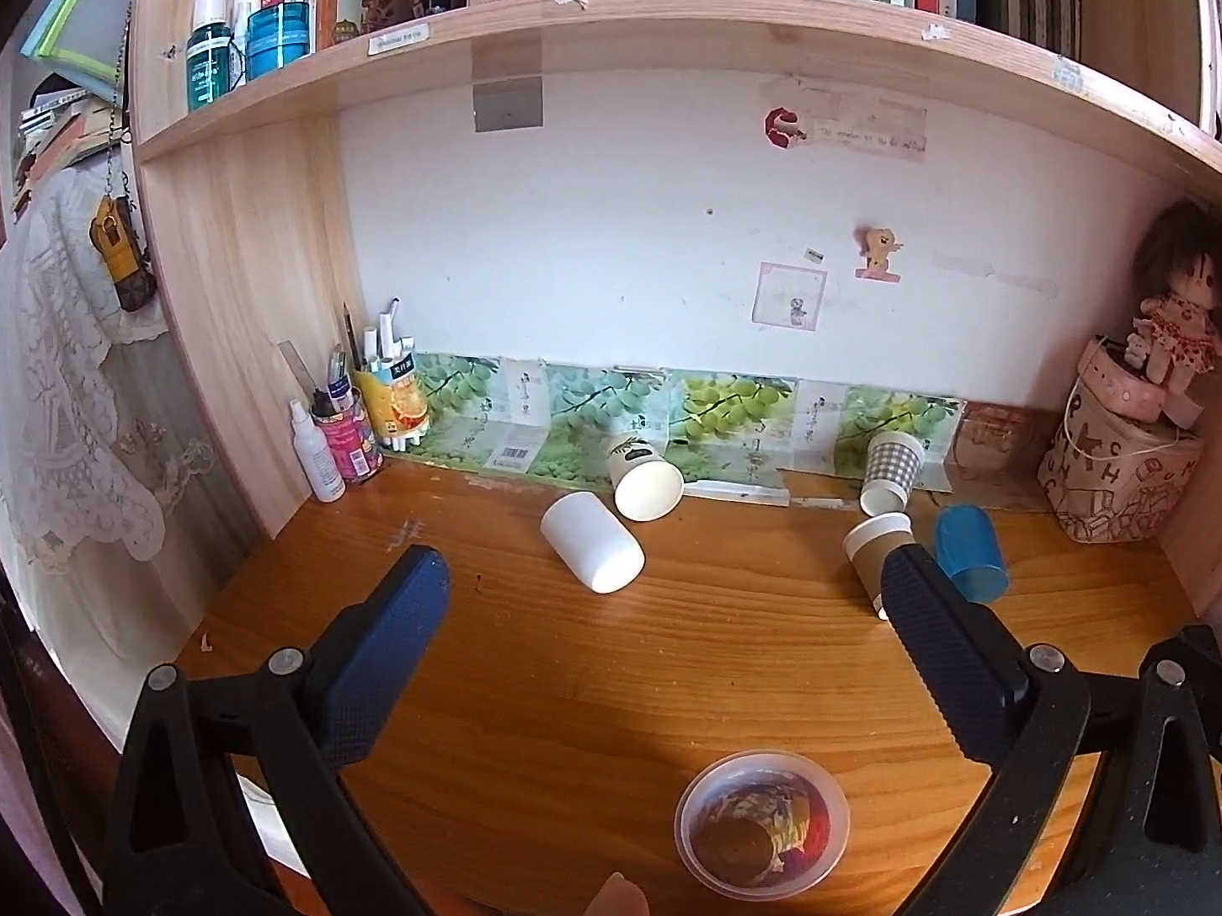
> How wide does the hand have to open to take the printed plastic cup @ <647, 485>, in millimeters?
66
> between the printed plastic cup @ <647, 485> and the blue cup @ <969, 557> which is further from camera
printed plastic cup
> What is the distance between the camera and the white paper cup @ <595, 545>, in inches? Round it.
17
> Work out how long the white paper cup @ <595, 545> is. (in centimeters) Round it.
10
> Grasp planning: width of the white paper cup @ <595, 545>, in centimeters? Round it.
6
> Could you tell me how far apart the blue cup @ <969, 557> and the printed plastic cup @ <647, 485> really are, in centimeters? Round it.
33
